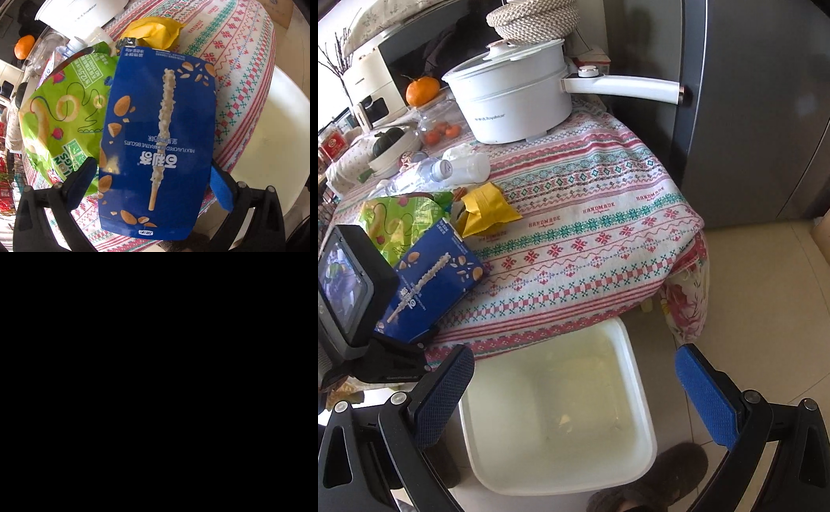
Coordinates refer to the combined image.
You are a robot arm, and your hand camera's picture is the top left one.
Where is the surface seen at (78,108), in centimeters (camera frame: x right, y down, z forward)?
(-7.7, -1.7, 11.0)

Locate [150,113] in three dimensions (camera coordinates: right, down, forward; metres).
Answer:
(-0.003, -0.009, 0.092)

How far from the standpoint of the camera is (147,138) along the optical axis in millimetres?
90

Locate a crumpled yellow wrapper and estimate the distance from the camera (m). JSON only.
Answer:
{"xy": [154, 35], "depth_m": 0.107}

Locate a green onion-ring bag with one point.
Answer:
(60, 116)

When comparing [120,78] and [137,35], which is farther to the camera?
[137,35]

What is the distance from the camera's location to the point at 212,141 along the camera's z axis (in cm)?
9.4

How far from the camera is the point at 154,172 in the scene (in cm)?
8.8

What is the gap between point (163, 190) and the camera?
0.286 feet

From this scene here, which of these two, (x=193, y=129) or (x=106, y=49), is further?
(x=106, y=49)

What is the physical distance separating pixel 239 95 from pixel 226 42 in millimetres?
79

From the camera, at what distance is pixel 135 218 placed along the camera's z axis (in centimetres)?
8.4

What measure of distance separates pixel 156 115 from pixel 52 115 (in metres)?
0.11

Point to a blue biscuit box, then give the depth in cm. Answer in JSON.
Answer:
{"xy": [156, 141], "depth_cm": 9.0}

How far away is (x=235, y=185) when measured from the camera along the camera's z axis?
2.65 inches

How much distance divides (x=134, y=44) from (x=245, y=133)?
149 millimetres

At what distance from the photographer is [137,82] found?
9.4cm

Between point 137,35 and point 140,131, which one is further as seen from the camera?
point 137,35

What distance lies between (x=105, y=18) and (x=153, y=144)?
311mm

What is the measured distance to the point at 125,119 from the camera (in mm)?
91
